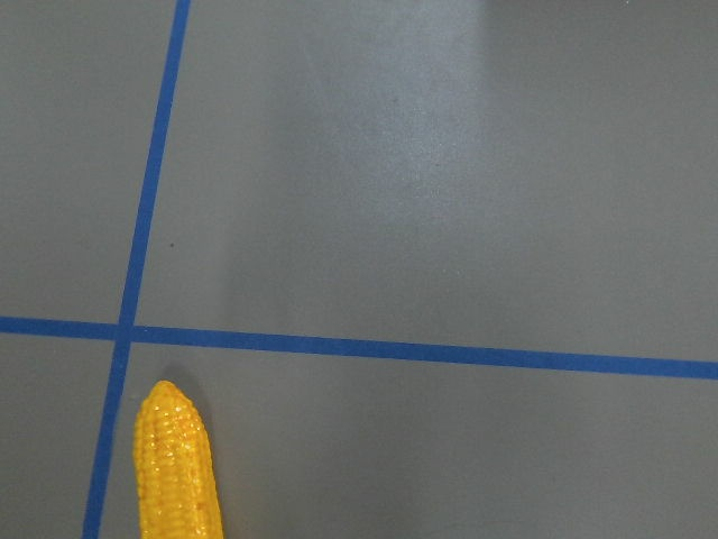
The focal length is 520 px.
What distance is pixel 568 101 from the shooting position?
1.119 feet

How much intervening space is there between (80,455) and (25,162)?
195mm

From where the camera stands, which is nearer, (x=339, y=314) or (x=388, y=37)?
(x=339, y=314)

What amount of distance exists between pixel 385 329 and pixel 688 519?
19.7cm

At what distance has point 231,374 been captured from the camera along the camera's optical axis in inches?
12.20

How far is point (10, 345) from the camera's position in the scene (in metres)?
0.32

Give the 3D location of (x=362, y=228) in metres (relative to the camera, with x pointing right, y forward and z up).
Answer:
(0.002, 0.327, 0.025)

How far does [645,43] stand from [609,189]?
0.362 ft

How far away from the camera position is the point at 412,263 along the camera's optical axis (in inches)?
12.63

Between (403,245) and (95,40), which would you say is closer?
(403,245)

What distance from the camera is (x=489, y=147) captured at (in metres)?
0.34

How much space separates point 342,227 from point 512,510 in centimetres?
19.1

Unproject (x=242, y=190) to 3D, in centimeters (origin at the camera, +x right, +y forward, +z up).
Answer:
(-7.5, 33.6, 5.0)

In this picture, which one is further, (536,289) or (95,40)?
(95,40)

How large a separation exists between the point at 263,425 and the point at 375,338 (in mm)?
83

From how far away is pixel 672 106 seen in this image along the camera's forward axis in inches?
13.31

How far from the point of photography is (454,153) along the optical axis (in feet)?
1.10

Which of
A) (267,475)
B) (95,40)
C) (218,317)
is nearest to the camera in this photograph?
(267,475)

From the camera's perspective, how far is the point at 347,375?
1.009ft

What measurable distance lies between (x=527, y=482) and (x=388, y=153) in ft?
0.70

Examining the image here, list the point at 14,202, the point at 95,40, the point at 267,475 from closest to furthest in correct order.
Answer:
1. the point at 267,475
2. the point at 14,202
3. the point at 95,40

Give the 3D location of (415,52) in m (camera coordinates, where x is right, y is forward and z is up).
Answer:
(0.038, 0.353, 0.147)

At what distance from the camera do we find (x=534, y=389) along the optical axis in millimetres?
303
